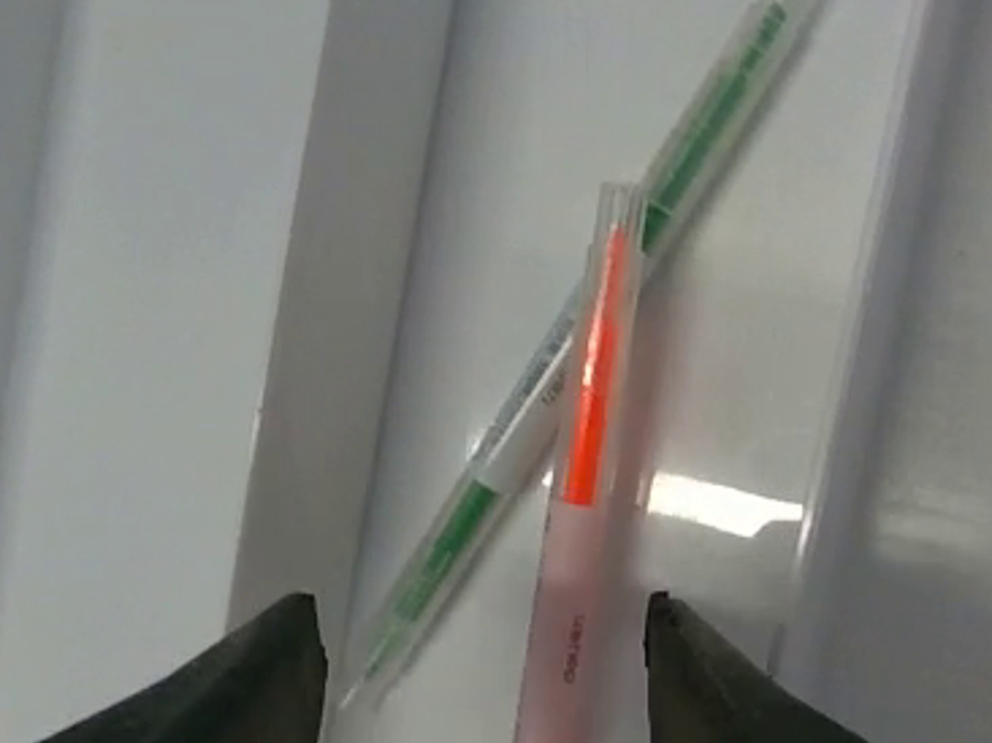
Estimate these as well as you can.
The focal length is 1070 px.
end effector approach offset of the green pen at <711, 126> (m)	0.077
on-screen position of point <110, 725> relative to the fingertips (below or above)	below
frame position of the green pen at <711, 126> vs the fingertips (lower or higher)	higher
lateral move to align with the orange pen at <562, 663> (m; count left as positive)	-0.013
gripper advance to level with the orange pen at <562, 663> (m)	0.015
